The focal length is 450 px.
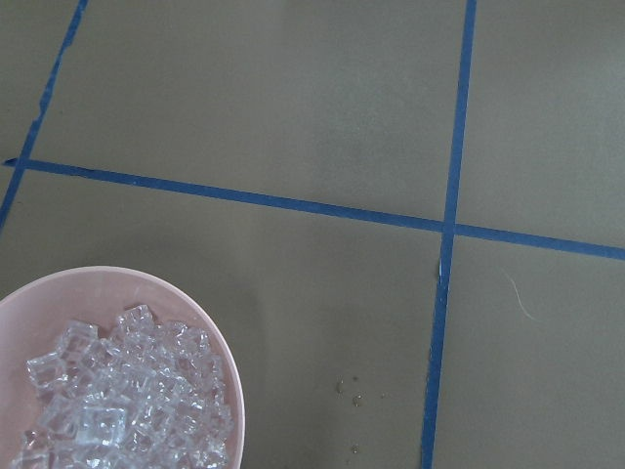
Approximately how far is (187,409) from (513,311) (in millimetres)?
272

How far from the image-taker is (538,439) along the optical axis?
1.157 ft

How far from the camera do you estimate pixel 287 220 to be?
407mm

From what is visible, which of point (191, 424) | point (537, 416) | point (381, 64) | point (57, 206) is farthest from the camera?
point (381, 64)

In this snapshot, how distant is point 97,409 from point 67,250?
0.153 meters

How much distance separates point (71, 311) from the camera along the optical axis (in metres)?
0.341

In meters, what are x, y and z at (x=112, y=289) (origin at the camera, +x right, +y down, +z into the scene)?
(-0.146, 0.041, 0.328)

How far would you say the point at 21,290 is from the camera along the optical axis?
30.1cm

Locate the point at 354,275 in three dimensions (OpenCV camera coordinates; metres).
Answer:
(0.035, 0.036, 0.392)

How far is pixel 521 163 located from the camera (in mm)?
414

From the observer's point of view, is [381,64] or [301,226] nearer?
[301,226]

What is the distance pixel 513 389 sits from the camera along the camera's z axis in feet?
1.191

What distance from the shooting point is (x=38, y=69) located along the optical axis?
458 millimetres

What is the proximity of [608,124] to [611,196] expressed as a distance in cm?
7.3

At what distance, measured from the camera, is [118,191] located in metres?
0.419

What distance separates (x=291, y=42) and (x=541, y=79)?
0.248 meters

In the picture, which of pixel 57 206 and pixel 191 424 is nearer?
pixel 191 424

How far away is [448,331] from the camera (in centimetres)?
37.6

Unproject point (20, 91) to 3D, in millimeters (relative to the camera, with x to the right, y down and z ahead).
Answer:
(-294, -142, 452)

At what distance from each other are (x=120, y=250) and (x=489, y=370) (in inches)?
13.09

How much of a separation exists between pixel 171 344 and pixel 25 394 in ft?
0.377

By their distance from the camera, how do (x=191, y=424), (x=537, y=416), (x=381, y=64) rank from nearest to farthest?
1. (x=191, y=424)
2. (x=537, y=416)
3. (x=381, y=64)

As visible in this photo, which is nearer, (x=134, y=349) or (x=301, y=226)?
(x=134, y=349)
